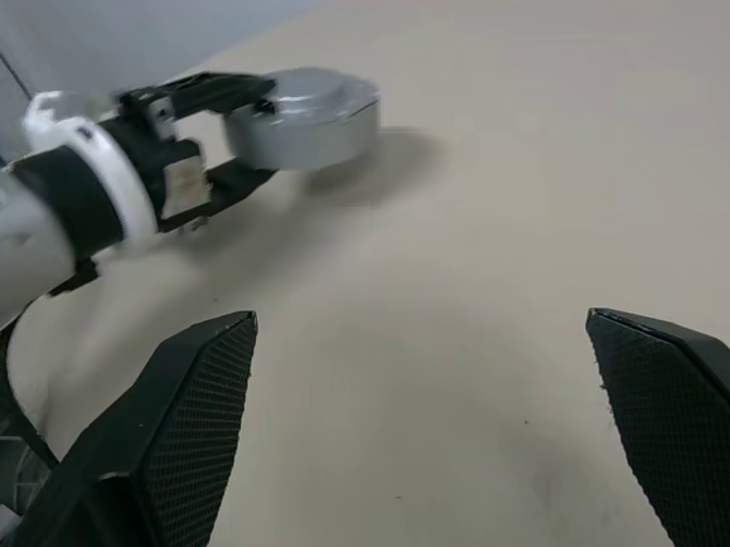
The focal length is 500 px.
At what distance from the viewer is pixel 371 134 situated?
275 millimetres

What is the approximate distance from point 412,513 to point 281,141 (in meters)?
0.185

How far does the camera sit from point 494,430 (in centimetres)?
16.4

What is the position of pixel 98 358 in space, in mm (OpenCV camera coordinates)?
(-144, 46, 266)

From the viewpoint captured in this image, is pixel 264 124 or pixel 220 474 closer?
pixel 220 474

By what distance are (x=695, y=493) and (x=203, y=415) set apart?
0.071 meters

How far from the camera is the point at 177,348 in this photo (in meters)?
0.075

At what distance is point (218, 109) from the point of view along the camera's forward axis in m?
0.242

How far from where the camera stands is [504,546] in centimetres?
13.9

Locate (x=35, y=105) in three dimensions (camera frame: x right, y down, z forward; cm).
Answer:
(-15.2, -7.8, 22.6)

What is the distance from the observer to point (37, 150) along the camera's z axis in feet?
0.729

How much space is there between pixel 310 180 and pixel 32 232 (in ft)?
0.574

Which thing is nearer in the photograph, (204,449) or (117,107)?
(204,449)

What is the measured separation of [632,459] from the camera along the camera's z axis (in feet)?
0.280

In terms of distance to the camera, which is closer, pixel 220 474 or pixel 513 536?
pixel 220 474

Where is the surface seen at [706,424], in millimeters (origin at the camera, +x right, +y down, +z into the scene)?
(47, 21, 67)

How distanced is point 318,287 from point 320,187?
0.305ft

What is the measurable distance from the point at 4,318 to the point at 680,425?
22.2cm

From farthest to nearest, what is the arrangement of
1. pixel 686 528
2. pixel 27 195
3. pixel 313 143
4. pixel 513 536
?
pixel 313 143
pixel 27 195
pixel 513 536
pixel 686 528

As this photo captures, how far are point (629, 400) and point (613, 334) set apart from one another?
0.039 feet

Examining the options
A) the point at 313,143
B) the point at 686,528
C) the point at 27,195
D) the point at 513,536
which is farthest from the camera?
the point at 313,143

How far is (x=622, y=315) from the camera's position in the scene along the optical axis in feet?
0.297

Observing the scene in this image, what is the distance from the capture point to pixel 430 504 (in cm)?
15.4
